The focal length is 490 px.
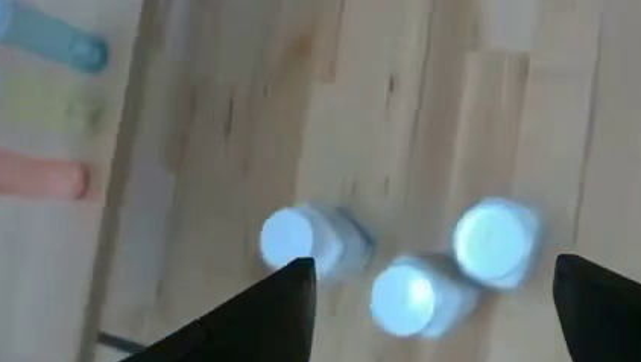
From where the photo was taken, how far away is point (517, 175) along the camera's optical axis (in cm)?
32.5

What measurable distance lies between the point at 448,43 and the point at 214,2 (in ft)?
0.79

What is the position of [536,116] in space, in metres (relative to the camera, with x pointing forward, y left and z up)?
(0.324, -0.149, 0.045)

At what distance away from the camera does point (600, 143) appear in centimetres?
30.0

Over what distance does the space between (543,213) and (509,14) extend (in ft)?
0.48

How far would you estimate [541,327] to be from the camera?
1.000 feet

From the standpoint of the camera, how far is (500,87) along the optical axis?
0.34 m

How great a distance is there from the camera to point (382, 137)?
0.38m

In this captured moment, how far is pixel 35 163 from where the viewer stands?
291 millimetres

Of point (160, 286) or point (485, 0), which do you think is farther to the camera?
point (160, 286)

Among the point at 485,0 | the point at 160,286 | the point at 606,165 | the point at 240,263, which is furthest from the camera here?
the point at 160,286

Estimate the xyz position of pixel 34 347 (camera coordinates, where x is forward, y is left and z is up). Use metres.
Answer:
(0.317, 0.170, -0.100)

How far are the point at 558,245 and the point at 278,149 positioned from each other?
0.778 ft

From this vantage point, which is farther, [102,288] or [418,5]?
[418,5]

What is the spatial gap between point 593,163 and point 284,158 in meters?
0.24

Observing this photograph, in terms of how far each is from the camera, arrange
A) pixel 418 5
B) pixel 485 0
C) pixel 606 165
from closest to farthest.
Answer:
1. pixel 606 165
2. pixel 485 0
3. pixel 418 5

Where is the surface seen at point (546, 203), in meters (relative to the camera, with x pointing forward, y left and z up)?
(0.314, -0.152, -0.015)

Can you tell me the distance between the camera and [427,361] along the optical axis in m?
0.34

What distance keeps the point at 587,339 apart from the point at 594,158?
25.7cm

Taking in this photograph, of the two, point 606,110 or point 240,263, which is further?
point 240,263

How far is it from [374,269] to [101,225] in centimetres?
18.5

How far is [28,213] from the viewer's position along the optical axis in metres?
0.34

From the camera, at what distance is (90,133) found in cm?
31.7
